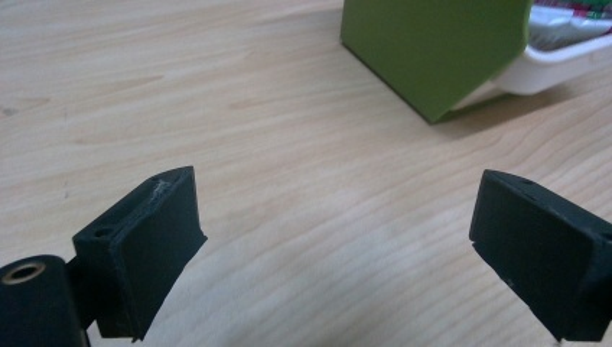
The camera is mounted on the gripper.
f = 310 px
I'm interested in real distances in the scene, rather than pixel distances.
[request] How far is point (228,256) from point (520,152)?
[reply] Approximately 7.1 inches.
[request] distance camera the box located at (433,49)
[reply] Approximately 7.0 inches.
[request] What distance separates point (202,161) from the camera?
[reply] Approximately 6.9 inches.
